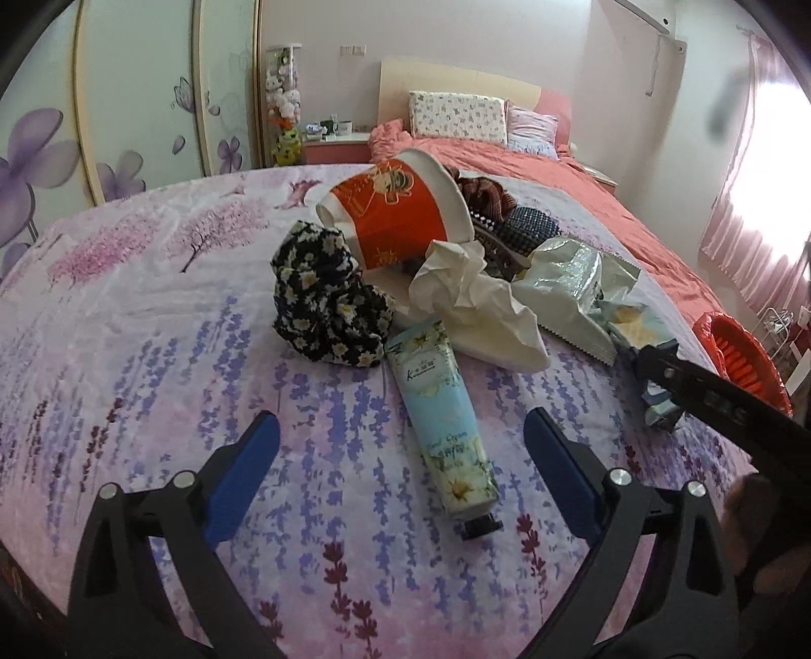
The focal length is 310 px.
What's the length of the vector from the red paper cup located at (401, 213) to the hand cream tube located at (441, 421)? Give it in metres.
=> 0.121
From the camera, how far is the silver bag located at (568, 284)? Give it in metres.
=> 0.202
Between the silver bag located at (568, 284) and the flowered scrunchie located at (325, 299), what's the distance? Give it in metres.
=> 0.166
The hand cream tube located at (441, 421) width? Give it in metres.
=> 0.028
